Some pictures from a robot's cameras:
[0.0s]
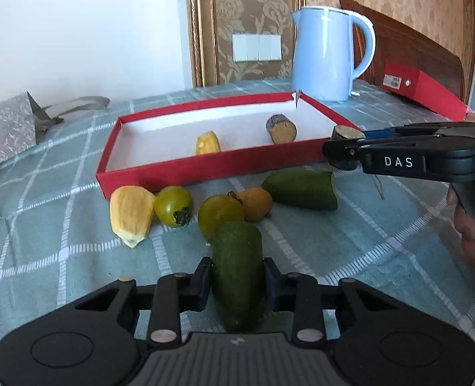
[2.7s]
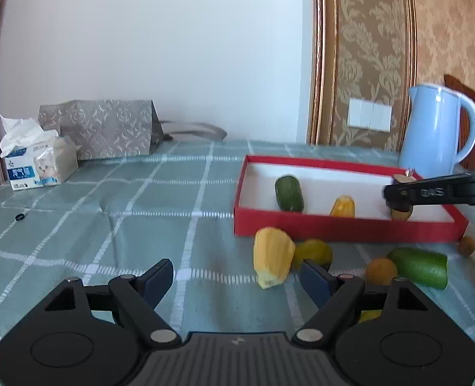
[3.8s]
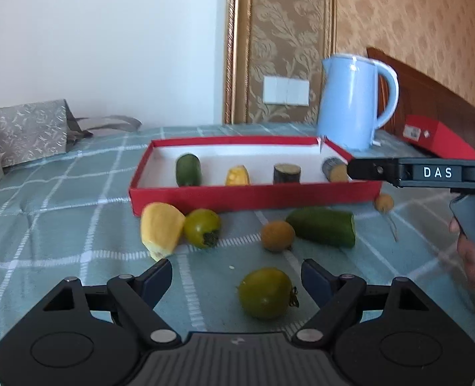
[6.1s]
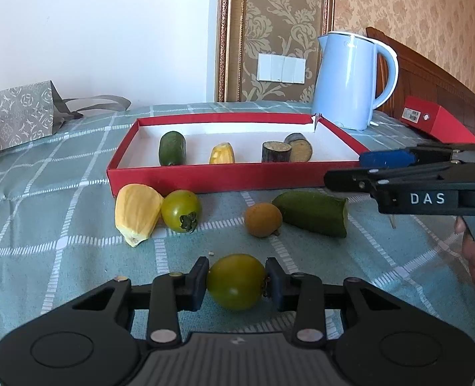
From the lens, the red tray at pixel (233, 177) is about 246 millimeters away.
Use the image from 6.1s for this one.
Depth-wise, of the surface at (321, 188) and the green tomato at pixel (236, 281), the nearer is the green tomato at pixel (236, 281).
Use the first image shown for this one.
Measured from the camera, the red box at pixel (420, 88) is 528 millimeters away.
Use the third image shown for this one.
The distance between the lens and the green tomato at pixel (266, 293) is 143 millimeters.
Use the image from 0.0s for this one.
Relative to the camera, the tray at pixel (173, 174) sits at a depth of 239 millimeters.
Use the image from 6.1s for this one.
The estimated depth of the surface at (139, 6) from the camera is 550 millimeters.
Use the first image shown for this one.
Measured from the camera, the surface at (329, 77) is 504 millimeters away.
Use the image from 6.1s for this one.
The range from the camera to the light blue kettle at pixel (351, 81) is 491 millimeters.
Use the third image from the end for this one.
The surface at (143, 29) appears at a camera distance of 633 millimeters.
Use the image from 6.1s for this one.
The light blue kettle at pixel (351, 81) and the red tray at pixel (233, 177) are 435 millimeters apart.
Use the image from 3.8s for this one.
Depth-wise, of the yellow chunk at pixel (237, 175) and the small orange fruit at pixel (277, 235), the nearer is the small orange fruit.
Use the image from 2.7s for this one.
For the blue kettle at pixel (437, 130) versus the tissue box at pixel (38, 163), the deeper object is the blue kettle.
